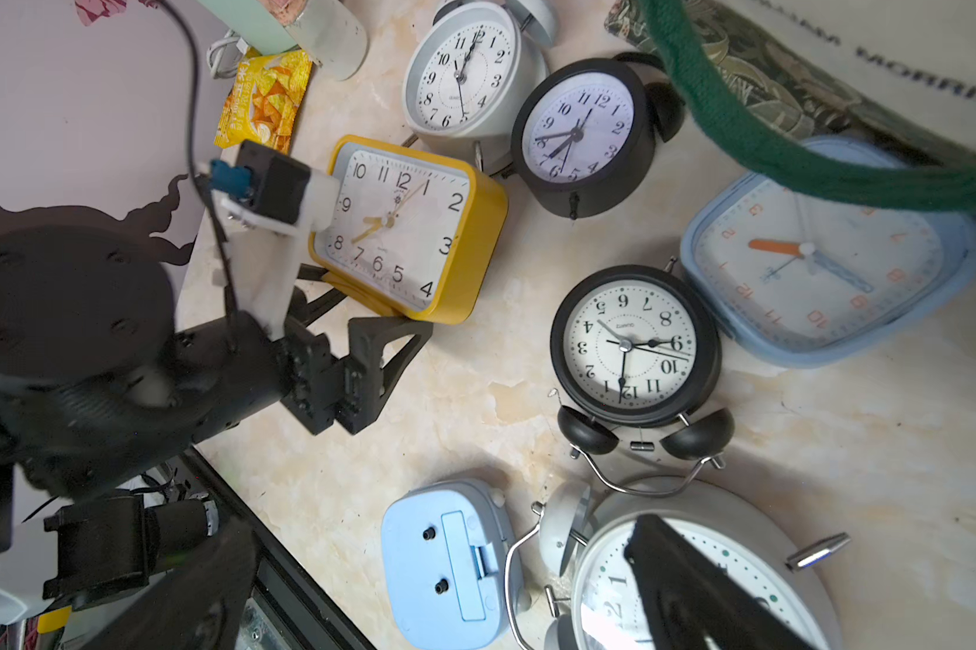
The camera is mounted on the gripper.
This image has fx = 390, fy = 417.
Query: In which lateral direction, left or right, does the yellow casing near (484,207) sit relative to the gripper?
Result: right
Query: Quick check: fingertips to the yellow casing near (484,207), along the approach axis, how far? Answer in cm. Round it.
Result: 20 centimetres
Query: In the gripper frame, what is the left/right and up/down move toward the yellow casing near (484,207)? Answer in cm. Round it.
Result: 3 centimetres right; 3 centimetres up
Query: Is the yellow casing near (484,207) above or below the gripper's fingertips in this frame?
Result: above
